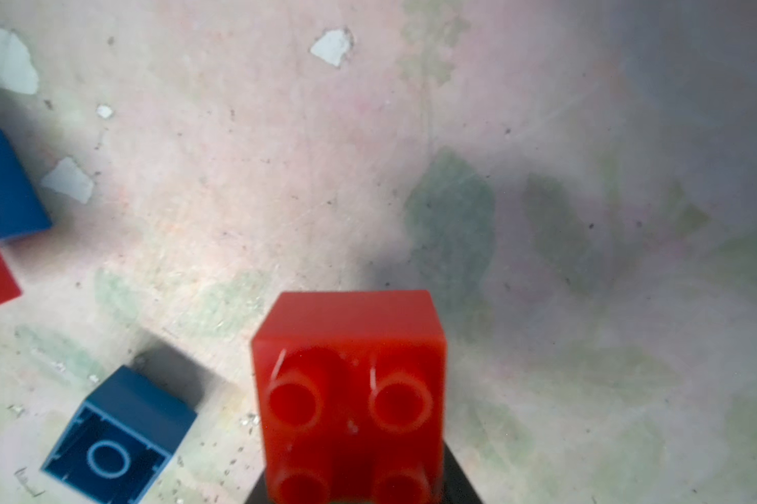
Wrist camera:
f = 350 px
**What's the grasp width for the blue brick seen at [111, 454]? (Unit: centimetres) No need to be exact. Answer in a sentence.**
The blue brick seen at [111, 454] is approximately 3 centimetres in width.

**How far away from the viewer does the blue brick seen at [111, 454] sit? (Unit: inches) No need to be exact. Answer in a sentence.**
The camera sees the blue brick seen at [111, 454] at a depth of 5 inches.

